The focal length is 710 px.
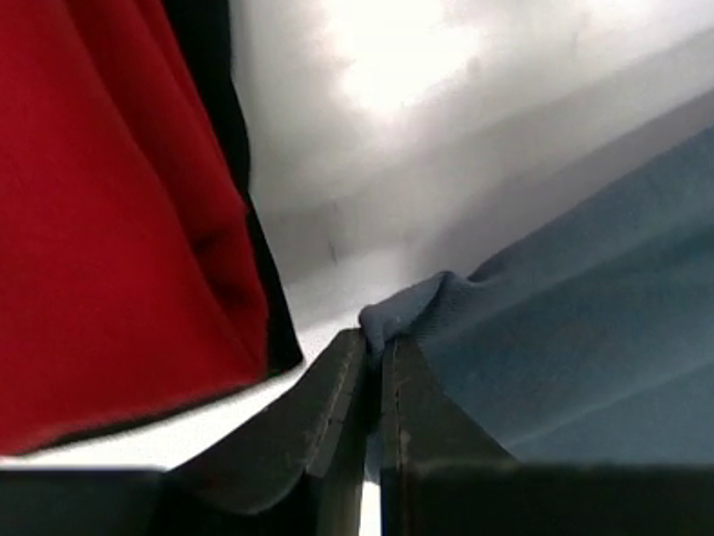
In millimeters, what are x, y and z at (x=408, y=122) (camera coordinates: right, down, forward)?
(13, -35, 171)

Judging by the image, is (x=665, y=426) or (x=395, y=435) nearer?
(x=395, y=435)

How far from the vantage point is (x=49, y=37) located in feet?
0.346

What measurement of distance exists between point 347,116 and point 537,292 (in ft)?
0.210

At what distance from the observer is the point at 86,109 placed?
0.108 m

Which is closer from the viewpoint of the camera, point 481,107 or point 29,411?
point 29,411

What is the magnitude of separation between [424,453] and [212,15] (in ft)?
0.372

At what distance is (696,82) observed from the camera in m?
0.155

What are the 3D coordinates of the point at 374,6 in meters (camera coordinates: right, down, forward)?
(0.004, -0.060, 0.163)

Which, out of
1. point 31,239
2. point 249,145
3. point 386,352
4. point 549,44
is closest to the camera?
point 31,239

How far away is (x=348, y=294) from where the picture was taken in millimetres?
189

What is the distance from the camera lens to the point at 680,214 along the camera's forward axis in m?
0.166

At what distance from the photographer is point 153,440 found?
21.7 centimetres

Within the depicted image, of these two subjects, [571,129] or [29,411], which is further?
[571,129]

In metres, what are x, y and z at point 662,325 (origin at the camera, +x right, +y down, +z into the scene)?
(0.079, 0.015, 0.177)

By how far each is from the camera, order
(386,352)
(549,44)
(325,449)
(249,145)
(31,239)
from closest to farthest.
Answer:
(325,449) < (31,239) < (386,352) < (549,44) < (249,145)

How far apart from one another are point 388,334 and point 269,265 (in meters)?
0.044

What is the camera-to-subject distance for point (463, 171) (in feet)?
0.565

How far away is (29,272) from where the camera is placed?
115 mm

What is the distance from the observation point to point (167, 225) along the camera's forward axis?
0.114 m

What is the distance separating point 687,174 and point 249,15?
110mm

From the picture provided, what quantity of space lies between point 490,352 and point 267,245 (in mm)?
63

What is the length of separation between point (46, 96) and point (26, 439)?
0.204 ft
